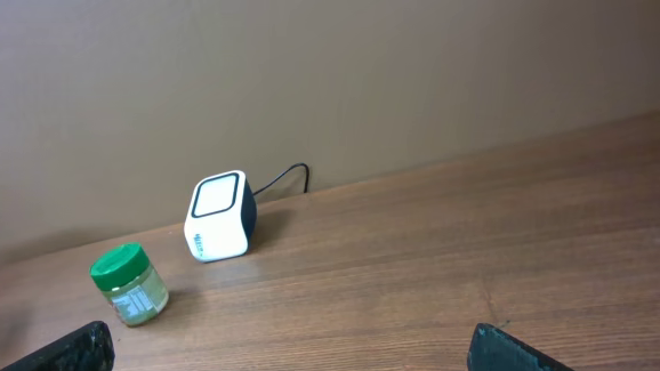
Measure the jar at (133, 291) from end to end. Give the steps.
Real size: about 9.6 cm
Edges: (110, 252), (150, 318)
Size in pixels = sqrt((150 - 110)^2 + (318 - 252)^2) = 77 px
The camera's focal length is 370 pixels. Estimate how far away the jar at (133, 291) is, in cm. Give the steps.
Distance = focal length * real size / size in pixels = 370 * 9.6 / 77 = 46.1 cm
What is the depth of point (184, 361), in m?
0.375
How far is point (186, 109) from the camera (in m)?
0.615
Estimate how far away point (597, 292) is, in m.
0.294
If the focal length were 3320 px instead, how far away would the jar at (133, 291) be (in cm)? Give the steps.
Distance = focal length * real size / size in pixels = 3320 * 9.6 / 77 = 413.9 cm
